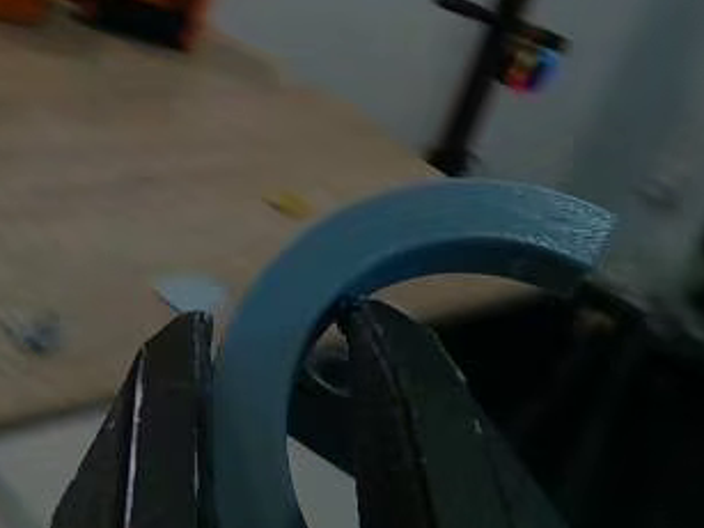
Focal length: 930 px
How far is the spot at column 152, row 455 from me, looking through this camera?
7.9 centimetres
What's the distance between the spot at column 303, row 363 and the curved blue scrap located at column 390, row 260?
1.6 centimetres
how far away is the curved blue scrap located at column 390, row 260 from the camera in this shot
10.8 centimetres
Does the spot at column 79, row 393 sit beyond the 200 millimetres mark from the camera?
yes
